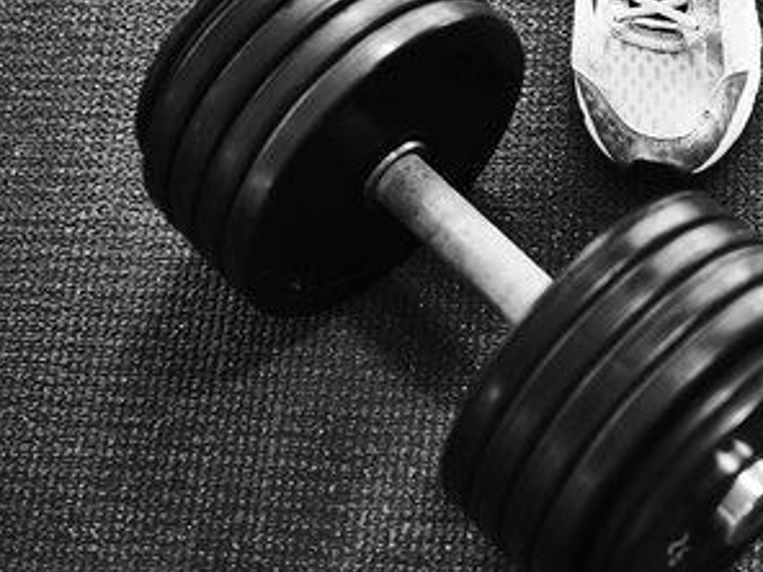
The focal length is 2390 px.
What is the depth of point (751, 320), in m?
1.091
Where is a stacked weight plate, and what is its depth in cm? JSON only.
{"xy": [645, 405], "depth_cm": 107.4}
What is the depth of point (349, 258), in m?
1.281
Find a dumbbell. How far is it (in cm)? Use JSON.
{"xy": [589, 351], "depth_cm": 108.7}
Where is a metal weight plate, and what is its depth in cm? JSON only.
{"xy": [570, 380], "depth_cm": 108.6}
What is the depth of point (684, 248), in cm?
110.8
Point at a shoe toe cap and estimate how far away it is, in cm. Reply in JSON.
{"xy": [676, 132], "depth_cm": 133.5}
